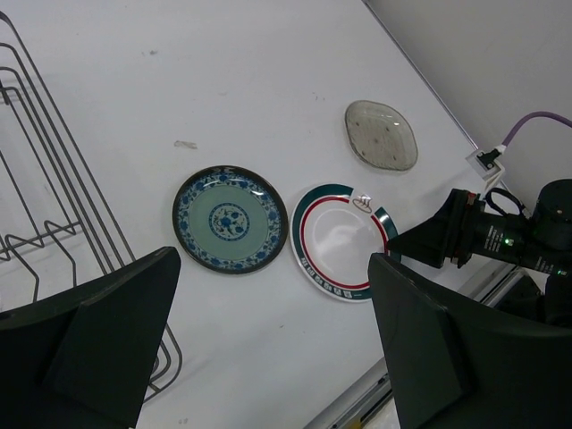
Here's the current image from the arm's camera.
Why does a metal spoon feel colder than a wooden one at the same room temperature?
Metal conducts heat away from your hand faster than wood does.

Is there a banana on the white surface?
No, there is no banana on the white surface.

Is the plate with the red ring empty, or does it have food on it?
It has no food on it.

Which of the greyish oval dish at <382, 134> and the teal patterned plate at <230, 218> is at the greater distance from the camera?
greyish oval dish

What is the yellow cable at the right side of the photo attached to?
The cable is purple, not yellow; it runs to a small white connector.

